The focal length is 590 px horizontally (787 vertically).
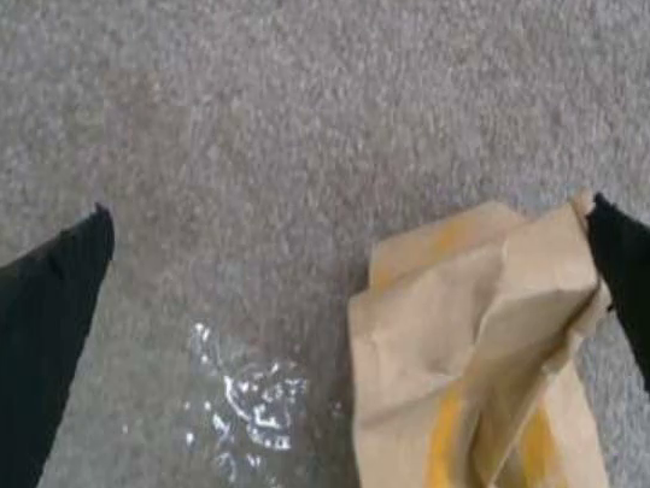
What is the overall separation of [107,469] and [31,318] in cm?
14.1

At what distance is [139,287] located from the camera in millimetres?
216

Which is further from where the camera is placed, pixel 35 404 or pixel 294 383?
pixel 294 383

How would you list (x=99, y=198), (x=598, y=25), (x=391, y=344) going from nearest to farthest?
(x=391, y=344), (x=99, y=198), (x=598, y=25)

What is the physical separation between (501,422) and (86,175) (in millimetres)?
159

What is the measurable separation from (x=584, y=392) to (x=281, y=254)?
0.467 ft

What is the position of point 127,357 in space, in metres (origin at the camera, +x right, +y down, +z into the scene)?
(-0.074, 0.032, 0.217)

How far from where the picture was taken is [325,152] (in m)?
0.23

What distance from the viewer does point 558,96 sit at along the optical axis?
0.25 metres

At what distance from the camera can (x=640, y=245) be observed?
109 millimetres

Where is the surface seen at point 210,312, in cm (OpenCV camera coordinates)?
(-4.4, 1.9, 22.2)

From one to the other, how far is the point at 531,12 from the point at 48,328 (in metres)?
0.21

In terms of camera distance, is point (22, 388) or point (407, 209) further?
point (407, 209)

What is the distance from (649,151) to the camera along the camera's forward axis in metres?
0.26

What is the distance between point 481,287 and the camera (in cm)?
16.8

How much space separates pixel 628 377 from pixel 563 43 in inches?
4.51

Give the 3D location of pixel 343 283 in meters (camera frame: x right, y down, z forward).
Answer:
(0.007, 0.012, 0.233)

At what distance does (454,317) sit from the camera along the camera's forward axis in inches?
6.63

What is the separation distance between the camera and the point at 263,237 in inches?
8.85

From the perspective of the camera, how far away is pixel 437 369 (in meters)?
0.17

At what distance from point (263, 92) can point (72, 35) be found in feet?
0.23

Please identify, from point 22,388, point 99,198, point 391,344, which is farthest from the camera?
point 99,198

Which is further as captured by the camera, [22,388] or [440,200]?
[440,200]
